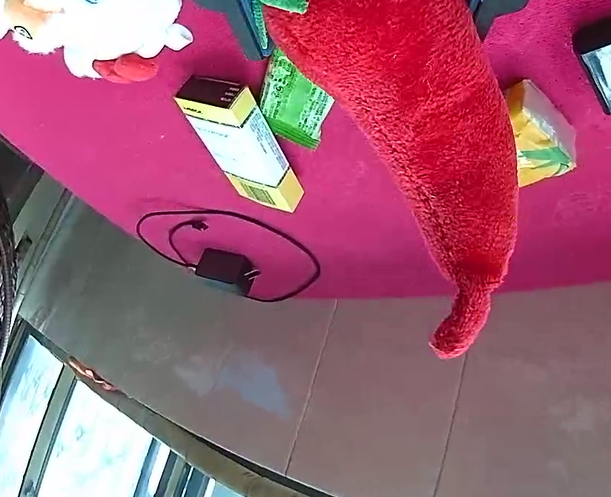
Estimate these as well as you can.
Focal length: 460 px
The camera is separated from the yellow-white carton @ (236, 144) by 0.296 metres.
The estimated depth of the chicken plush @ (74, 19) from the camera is 0.143 metres.
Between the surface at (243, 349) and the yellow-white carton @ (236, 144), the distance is 0.456 metres.
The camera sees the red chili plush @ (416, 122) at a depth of 0.091 metres.
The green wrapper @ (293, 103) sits 0.268 metres from the camera.
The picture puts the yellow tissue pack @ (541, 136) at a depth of 0.201 metres.
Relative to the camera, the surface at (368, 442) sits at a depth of 0.471 metres.
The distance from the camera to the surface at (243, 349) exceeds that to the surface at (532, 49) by 0.502 metres.
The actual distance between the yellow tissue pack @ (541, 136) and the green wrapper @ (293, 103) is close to 0.147 metres.
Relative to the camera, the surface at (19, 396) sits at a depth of 1.816 metres.
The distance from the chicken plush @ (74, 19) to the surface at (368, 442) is 0.469 metres.
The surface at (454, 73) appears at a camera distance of 0.086 metres.
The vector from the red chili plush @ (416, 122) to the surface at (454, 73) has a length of 0.013 metres.
